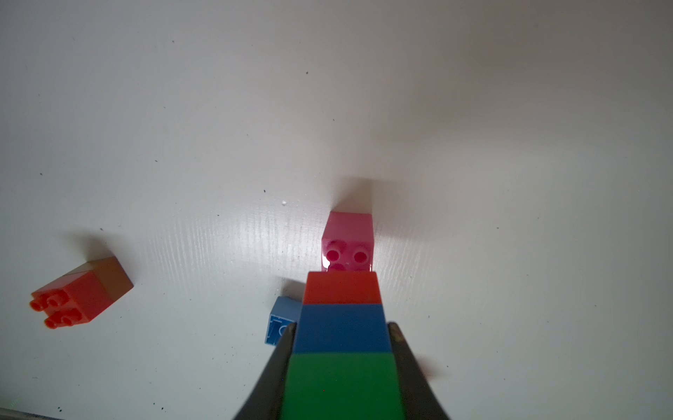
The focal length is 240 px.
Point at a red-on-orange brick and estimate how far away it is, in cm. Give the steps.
Position in the image: (330, 286)
Edge pixels: (305, 287), (378, 287)
Size in the image = 378 − 305 = 73 px
Actual size ≈ 3.0 cm
Depth = focal length × actual size ÷ size in the image = 240 × 3.0 ÷ 73 = 9.9 cm
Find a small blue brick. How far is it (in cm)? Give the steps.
Position in the image: (335, 328)
Edge pixels: (297, 329), (387, 327)
Size in the image = √((387 − 297)² + (329 − 327)²) = 90 px
Actual size ≈ 3.1 cm
Depth = focal length × actual size ÷ size in the image = 240 × 3.1 ÷ 90 = 8.3 cm
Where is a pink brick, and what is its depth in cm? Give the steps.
Position in the image: (349, 228)
Edge pixels: (321, 241), (373, 241)
Size in the image = 373 − 321 = 52 px
Actual size ≈ 3.0 cm
Depth = focal length × actual size ÷ size in the image = 240 × 3.0 ÷ 52 = 13.8 cm
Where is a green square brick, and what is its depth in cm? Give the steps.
Position in the image: (361, 372)
Edge pixels: (285, 386), (398, 386)
Size in the image = 398 − 285 = 113 px
Actual size ≈ 3.2 cm
Depth = focal length × actual size ÷ size in the image = 240 × 3.2 ÷ 113 = 6.8 cm
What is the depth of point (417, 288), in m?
0.191
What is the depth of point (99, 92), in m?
0.151
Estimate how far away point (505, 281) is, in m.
0.185
